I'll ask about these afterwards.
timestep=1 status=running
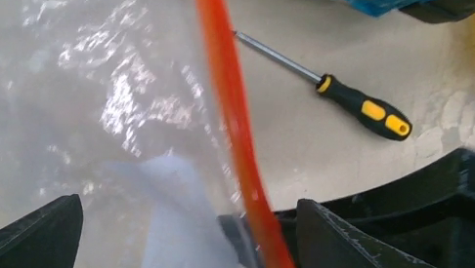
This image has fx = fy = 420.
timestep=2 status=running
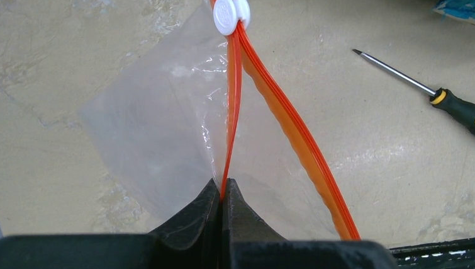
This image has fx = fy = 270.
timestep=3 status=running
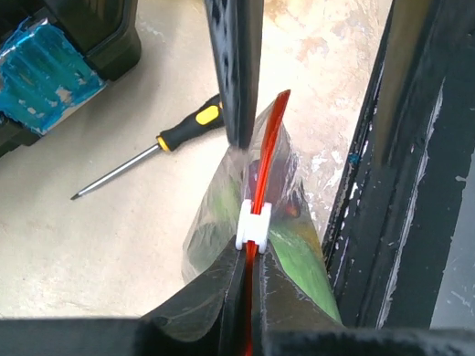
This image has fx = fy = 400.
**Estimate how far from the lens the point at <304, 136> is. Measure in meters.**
0.399 m

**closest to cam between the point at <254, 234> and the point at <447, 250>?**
The point at <254, 234>

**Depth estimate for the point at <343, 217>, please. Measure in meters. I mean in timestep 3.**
0.383 m

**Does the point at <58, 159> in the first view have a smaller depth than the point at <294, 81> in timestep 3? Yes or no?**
Yes

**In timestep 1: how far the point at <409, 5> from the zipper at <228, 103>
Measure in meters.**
0.192 m

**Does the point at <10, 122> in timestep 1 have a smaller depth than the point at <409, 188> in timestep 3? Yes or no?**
Yes

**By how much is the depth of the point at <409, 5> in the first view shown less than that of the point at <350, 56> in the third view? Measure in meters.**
0.109 m

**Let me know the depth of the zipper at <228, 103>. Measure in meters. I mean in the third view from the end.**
0.178 m

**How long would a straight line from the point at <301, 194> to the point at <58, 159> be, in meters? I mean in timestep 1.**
0.222 m

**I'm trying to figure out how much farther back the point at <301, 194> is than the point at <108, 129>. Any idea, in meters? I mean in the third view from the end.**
0.067 m

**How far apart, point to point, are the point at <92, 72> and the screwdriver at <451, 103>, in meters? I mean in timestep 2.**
0.391 m

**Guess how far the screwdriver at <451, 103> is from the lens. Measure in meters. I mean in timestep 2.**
0.275 m

